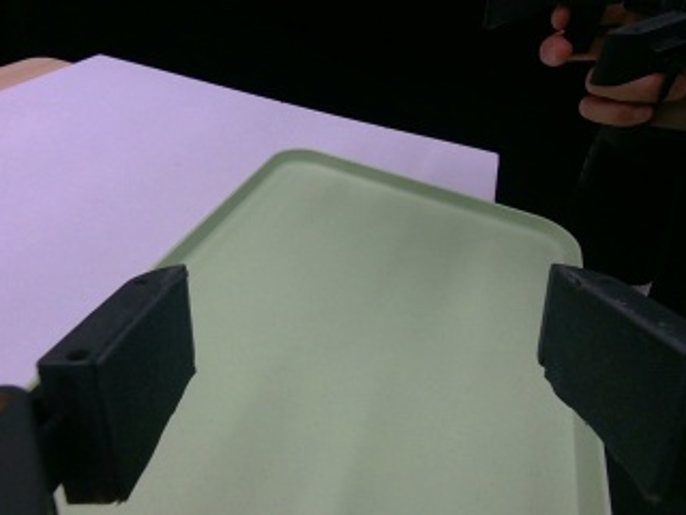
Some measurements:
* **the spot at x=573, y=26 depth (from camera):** 28cm
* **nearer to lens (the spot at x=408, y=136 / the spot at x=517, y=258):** The spot at x=517, y=258
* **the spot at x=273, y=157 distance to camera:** 43cm
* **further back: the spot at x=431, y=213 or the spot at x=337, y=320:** The spot at x=431, y=213
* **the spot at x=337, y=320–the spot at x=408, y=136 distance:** 32cm
